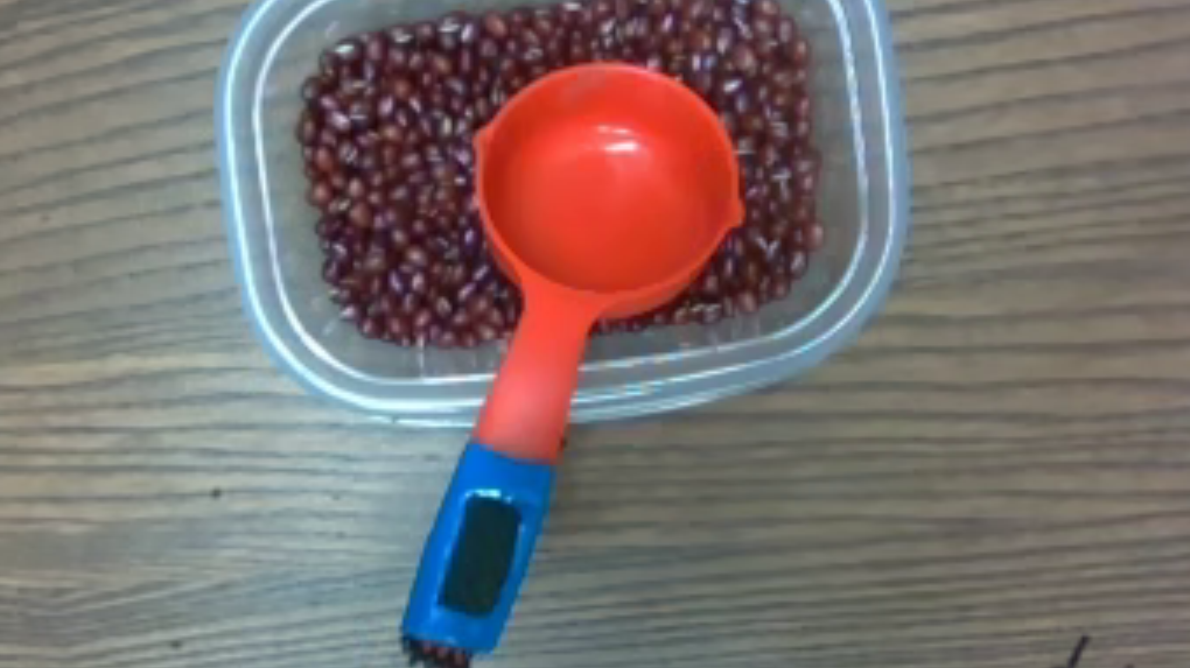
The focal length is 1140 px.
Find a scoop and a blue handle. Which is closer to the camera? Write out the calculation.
Scoop: pixel (600, 148), depth ~ 28.8 cm
Blue handle: pixel (477, 550), depth ~ 25.6 cm
Compare the depths: 25.6 < 28.8
Closer to the camera: blue handle
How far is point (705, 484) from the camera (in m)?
0.340
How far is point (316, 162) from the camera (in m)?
0.305
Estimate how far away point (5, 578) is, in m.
0.367
